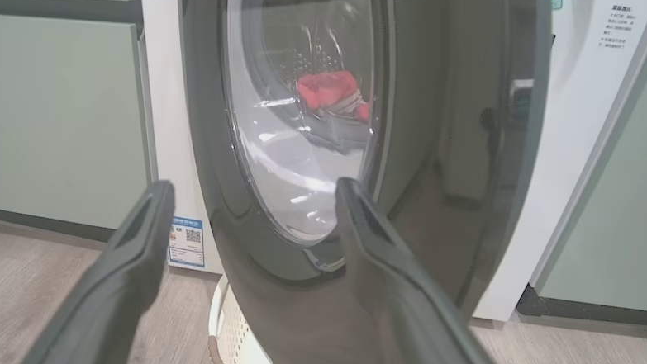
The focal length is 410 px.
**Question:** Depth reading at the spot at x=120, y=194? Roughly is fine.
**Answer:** 704 mm

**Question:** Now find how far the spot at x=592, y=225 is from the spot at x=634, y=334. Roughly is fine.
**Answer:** 326 mm

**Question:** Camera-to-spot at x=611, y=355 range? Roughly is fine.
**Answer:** 778 mm

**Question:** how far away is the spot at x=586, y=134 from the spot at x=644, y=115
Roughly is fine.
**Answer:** 78 mm

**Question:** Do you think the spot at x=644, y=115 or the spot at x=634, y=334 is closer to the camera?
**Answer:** the spot at x=644, y=115

